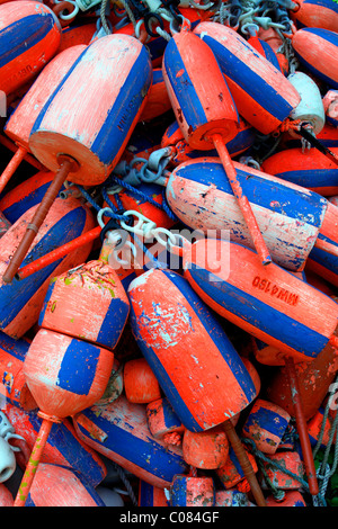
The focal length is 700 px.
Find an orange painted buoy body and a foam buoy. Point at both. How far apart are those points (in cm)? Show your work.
Orange painted buoy body: at (187, 350), depth ≈ 128.7 cm
Foam buoy: at (205, 111), depth ≈ 133.0 cm
Gap across the image ≈ 44.8 cm
Depth gap = 133.0 - 128.7 = 4.3 cm
Straight-line distance = √(gap across the image² + depth gap²) = √(44.8² + 4.3²) = 45.0 cm
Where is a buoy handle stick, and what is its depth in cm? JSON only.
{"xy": [301, 426], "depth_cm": 135.6}
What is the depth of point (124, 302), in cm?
130.2
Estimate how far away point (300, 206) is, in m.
1.32
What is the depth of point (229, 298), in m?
1.28
